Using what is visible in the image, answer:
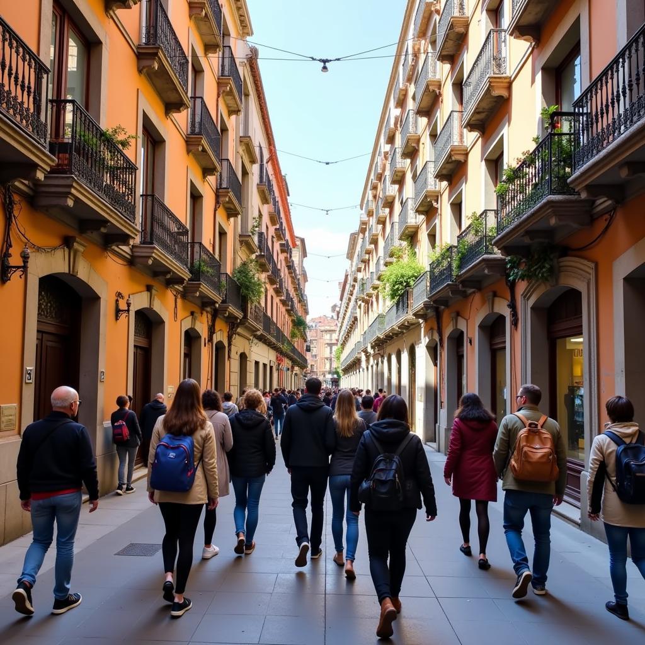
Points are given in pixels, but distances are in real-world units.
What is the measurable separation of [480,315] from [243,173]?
14.2 meters

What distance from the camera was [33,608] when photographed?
4.84 meters

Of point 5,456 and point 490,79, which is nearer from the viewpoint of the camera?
point 5,456

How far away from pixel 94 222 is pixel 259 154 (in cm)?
2029

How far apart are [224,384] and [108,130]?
11910 mm

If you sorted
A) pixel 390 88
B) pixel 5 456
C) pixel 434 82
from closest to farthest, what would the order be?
pixel 5 456 < pixel 434 82 < pixel 390 88

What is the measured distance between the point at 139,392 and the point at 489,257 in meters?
7.68

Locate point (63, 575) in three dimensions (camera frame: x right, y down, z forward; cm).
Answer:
(-206, 201, 488)

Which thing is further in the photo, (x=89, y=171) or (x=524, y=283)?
(x=524, y=283)

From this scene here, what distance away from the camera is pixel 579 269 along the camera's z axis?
8.80 meters

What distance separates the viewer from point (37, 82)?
23.1 feet

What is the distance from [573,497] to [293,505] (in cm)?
504

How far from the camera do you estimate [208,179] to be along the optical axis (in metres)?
17.7

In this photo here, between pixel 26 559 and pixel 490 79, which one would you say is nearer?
pixel 26 559

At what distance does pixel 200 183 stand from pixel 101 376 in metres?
8.30

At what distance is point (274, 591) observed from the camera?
5500 millimetres

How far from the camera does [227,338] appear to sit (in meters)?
20.7

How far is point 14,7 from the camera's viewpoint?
23.1ft

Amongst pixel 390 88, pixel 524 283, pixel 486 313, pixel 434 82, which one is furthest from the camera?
pixel 390 88

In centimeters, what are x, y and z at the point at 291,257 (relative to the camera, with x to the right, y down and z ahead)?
(-238, -498, 4675)

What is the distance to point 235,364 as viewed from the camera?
73.5 feet

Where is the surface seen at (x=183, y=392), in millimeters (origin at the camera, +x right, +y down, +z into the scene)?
(-1176, 595, 5184)

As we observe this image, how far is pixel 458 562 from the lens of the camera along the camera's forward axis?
21.6ft
